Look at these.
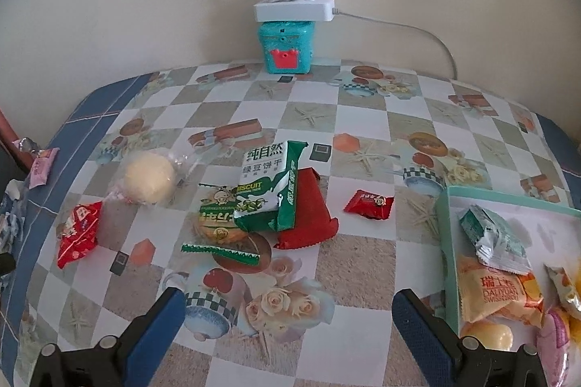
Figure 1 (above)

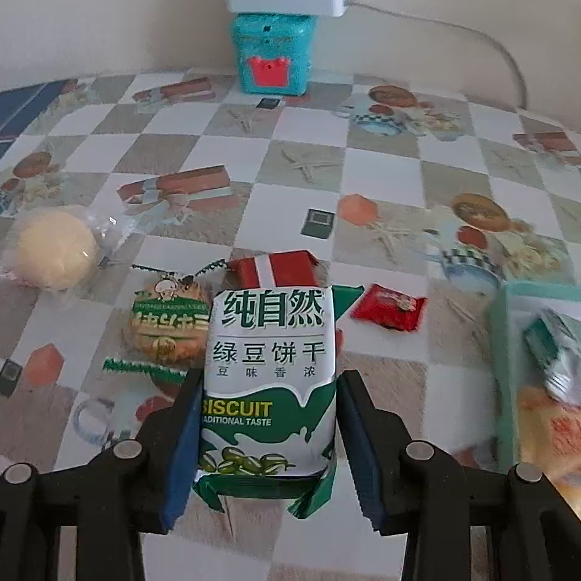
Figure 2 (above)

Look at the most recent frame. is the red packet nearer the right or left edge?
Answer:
right
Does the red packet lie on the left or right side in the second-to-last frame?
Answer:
left
